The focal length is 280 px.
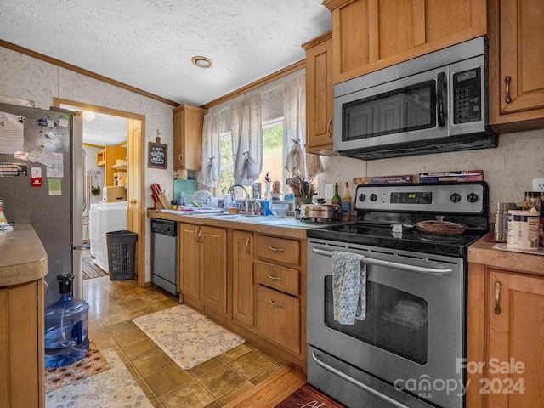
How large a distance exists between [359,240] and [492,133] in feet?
2.89

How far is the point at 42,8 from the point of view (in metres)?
2.08

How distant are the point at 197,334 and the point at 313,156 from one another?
1703 millimetres

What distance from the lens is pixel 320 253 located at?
1521 millimetres

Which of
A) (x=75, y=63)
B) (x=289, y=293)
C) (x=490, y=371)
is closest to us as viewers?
(x=490, y=371)

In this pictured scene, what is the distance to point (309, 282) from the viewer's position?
1.59 metres

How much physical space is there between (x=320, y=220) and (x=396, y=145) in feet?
2.30

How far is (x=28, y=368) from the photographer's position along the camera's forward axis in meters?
0.74

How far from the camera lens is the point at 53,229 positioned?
1.98m

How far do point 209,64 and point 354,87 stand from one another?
1635 millimetres

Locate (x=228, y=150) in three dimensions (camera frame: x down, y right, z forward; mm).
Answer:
(-699, -567, 3611)

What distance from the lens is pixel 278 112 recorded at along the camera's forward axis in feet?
9.30

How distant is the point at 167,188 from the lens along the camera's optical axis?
371 centimetres

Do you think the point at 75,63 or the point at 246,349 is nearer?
the point at 246,349

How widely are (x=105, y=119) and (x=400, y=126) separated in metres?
4.66

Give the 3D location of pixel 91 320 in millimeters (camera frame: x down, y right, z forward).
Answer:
(1032, -1595, 2461)

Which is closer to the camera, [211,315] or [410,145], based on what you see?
[410,145]

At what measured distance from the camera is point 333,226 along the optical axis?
68.1 inches

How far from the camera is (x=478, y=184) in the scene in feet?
5.05

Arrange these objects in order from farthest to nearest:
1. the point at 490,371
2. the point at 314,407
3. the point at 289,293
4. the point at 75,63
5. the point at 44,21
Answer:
the point at 75,63 > the point at 44,21 > the point at 289,293 > the point at 314,407 > the point at 490,371

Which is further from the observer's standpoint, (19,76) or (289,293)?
(19,76)

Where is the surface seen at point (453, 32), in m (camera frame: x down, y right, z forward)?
(-0.83, 0.88, 1.35)

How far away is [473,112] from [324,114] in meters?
0.92
